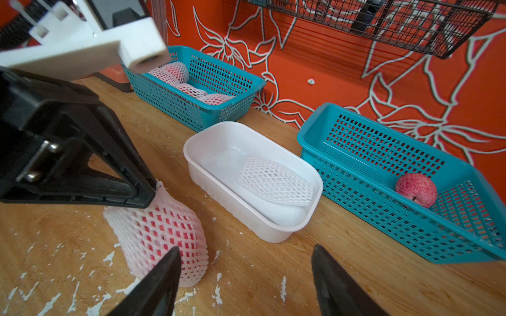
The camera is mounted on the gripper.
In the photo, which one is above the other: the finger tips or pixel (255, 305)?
The finger tips.
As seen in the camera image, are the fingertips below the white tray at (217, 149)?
Yes.
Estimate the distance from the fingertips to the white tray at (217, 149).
Approximately 13.0 inches.
